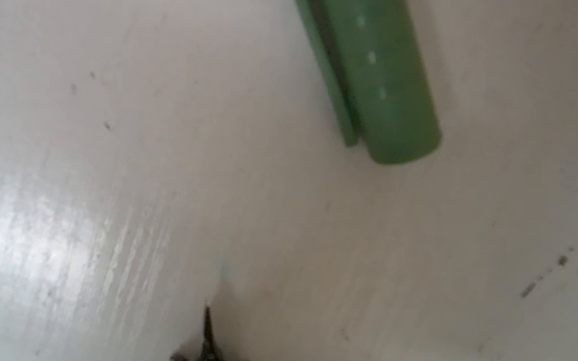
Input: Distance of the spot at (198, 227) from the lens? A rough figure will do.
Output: roughly 0.08 metres
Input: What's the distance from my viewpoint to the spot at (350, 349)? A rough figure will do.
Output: roughly 0.10 metres
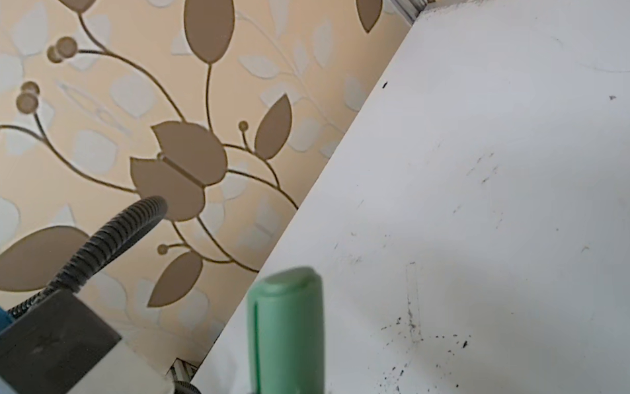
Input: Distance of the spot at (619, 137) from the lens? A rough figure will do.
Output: roughly 0.39 metres
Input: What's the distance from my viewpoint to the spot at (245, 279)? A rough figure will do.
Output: roughly 0.80 metres
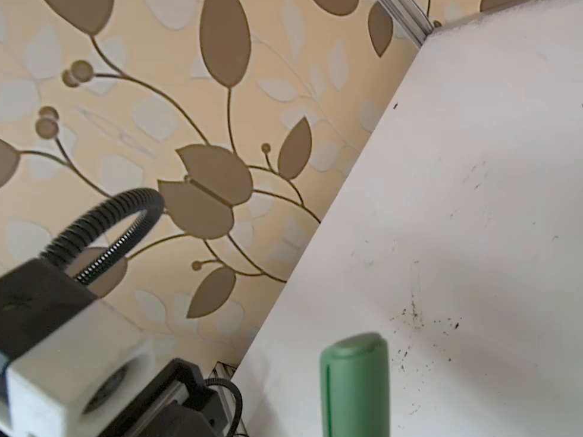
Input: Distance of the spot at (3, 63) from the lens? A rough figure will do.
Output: roughly 0.63 metres
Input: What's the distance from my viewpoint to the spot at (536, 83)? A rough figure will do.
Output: roughly 0.44 metres
